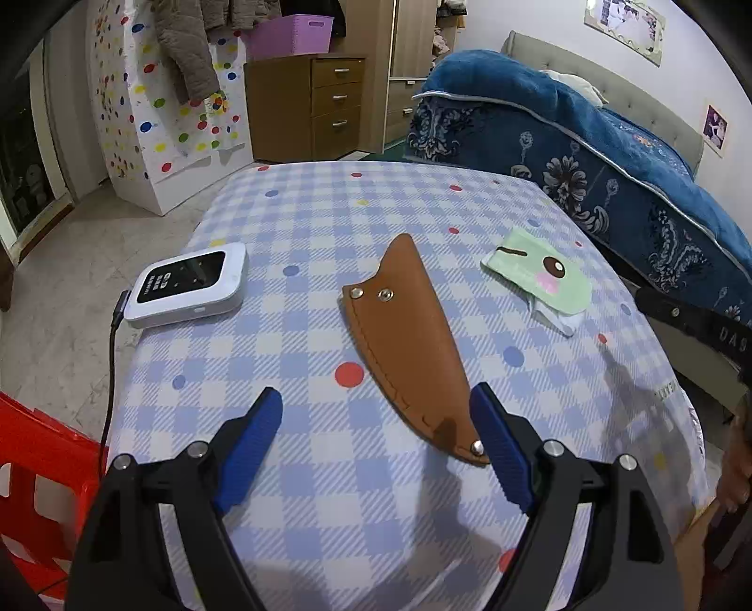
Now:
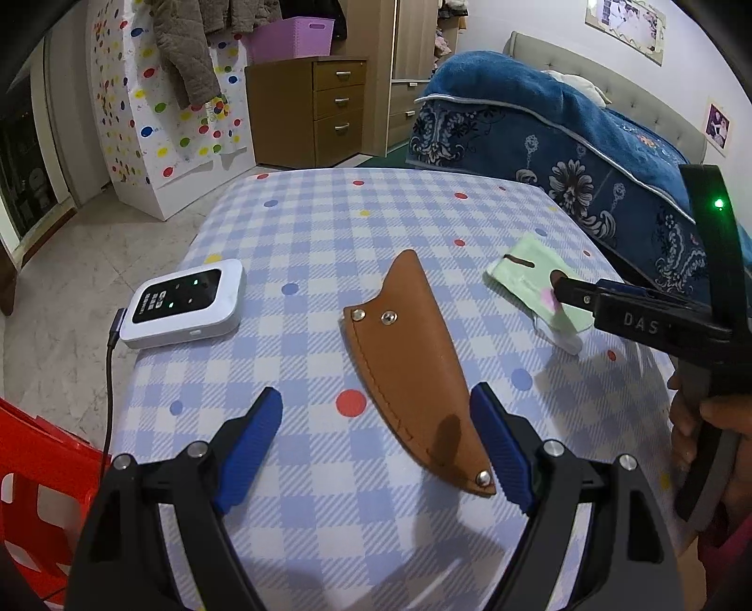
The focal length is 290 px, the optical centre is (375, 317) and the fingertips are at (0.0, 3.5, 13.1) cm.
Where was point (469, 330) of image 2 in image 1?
[462, 309]
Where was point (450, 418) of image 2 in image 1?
[444, 388]
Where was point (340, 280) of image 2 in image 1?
[339, 263]
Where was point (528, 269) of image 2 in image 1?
[521, 258]
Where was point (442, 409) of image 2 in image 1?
[437, 380]
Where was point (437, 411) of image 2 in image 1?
[432, 382]
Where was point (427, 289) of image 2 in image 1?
[423, 271]
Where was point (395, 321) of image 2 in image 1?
[392, 298]
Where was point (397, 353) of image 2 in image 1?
[394, 328]
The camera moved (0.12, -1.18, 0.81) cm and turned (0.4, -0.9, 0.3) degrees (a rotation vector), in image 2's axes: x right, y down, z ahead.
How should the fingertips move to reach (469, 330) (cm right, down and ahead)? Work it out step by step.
In image 1: (462, 309)
Lens distortion: small
Without the rotation = (462, 309) rotated by (-0.4, 0.9, -0.3) degrees = (467, 311)
Shift in y = 311 - 330 = -19 px
Pixels from centre = 311 - 317 = -6 px
Depth = (focal length · move down - pixels from centre · move ahead) / shift = (290 · (-1.18) - (-6) · 0.81) / (-19) = (-342.2 - (-4.86)) / (-19) = -337.34 / (-19) = 17.8 cm
Right of the camera ≈ 6.0 cm
Down from the camera ≈ 0.8 cm
From the fingertips = (right, down, depth) - fingertips = (6.0, 0.8, 17.8) - (0.0, 3.5, 13.1) = (6.0, -2.7, 4.7) cm
Would the fingertips close on that exact spot? no
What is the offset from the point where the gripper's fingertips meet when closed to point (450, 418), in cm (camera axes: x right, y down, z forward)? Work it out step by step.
In image 1: (444, 388)
Lens distortion: too large to triangulate
Depth by eye ≈ 12.8 cm
Right of the camera ≈ 3.5 cm
Down from the camera ≈ 4.7 cm
From the fingertips = (right, down, depth) - fingertips = (3.5, 4.7, 12.8) - (0.0, 3.5, 13.1) = (3.5, 1.2, -0.3) cm
Would the fingertips close on that exact spot? maybe
